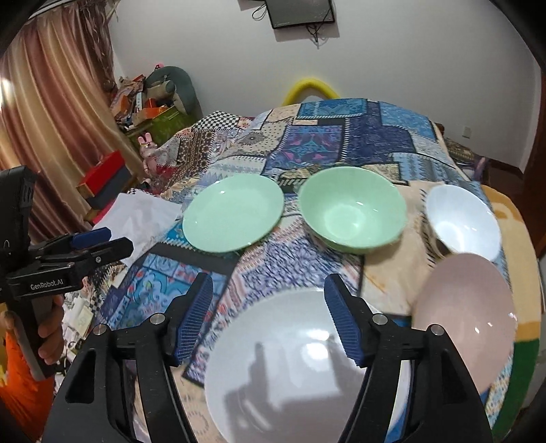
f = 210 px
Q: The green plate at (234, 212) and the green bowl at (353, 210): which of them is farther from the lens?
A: The green plate.
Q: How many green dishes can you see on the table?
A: There are two green dishes on the table.
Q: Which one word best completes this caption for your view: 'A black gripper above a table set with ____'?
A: Dishes
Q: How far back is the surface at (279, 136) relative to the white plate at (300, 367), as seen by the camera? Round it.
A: 0.49 meters.
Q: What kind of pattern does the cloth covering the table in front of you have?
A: It has a patchwork pattern of different prints, including small flowers.
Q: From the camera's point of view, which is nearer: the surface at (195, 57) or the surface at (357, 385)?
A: The surface at (357, 385).
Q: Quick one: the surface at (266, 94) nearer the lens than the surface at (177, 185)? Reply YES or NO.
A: NO.
